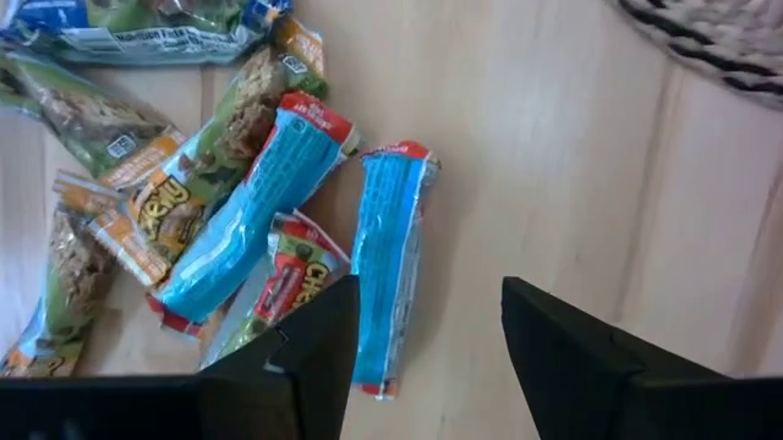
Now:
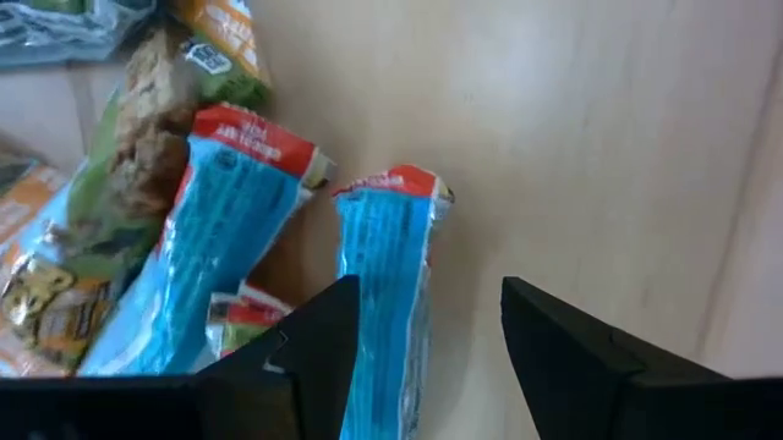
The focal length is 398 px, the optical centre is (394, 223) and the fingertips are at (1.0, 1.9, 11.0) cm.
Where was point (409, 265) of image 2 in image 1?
[407, 200]
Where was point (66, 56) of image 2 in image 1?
[205, 60]
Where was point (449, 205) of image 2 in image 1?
[437, 169]
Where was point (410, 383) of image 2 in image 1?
[401, 297]
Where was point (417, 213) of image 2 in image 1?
[414, 166]
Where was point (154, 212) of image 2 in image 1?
[245, 157]
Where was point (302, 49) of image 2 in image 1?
[351, 64]
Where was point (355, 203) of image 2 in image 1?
[375, 160]
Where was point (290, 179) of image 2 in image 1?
[334, 143]
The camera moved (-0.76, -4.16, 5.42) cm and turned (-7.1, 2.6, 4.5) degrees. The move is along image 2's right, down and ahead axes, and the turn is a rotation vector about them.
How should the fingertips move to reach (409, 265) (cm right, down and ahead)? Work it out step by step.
In image 1: (407, 200)
Lens distortion: small
Without the rotation = (407, 200) rotated by (7.1, -2.6, -4.5) degrees = (385, 150)
Parallax in y = 150 - 265 = -115 px
Pixels from centre = 150 - 223 = -73 px
Depth = (focal length * move down - pixels from centre * move ahead) / parallax = (398 * (-4.16) - (-73) * 5.42) / (-115) = (-1655.68 - (-395.66)) / (-115) = -1260.02 / (-115) = 11.0 cm
Right of the camera = (x - centre x) * depth / focal length = (409 - 394) * 11.0 / 398 = 0.4 cm
Down from the camera = (y - centre y) * depth / focal length = (265 - 223) * 11.0 / 398 = 1.2 cm
From the fingertips = (right, down, depth) - fingertips = (0.4, 1.2, 11.0) - (1.0, 1.9, 11.0) = (-0.6, -0.7, 0.0) cm
Between the fingers? yes
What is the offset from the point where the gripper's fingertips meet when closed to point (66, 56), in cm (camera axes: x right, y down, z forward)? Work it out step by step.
In image 1: (205, 60)
Lens distortion: small
Without the rotation = (205, 60) rotated by (7.1, -2.6, -4.5) degrees = (155, 12)
Parallax in x = 155 - 66 = 89 px
Pixels from centre = 155 - 394 = -239 px
Depth = (focal length * move right - pixels from centre * move ahead) / parallax = (398 * (-0.76) - (-239) * 5.42) / 89 = (-302.48 - (-1295.38)) / 89 = 992.9 / 89 = 11.2 cm
Right of the camera: about -9.4 cm
Down from the camera: about -4.8 cm
From the fingertips = (right, down, depth) - fingertips = (-9.4, -4.8, 11.2) - (1.0, 1.9, 11.0) = (-10.4, -6.7, 0.2) cm
Between the fingers? no
